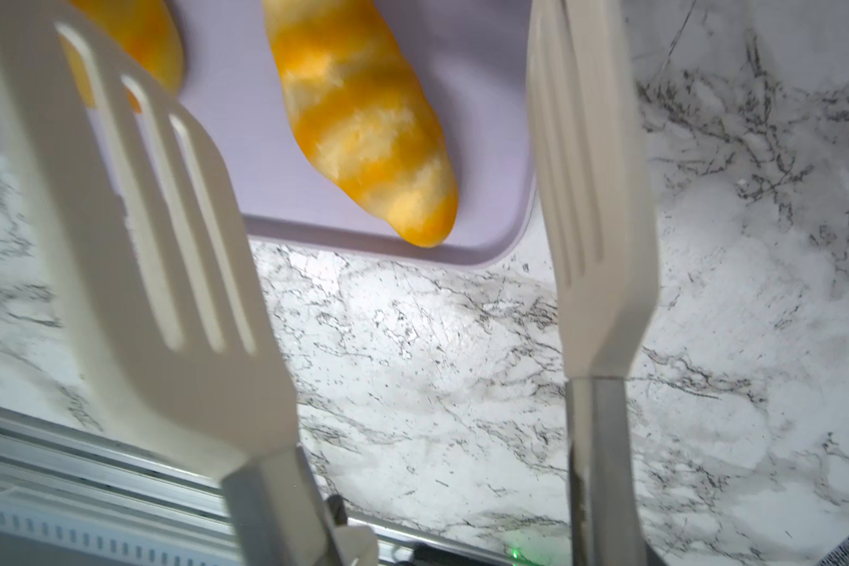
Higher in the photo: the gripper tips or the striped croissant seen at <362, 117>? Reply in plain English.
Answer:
The striped croissant seen at <362, 117> is higher in the photo.
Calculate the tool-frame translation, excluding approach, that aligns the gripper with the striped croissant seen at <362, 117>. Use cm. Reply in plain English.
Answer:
Aligning the claw with the striped croissant seen at <362, 117> in gripper coordinates takes 4.4 cm left and 8.7 cm up.
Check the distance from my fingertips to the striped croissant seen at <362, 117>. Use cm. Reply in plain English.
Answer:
The Euclidean distance from the gripper fingertips to the striped croissant seen at <362, 117> is 14.7 cm.
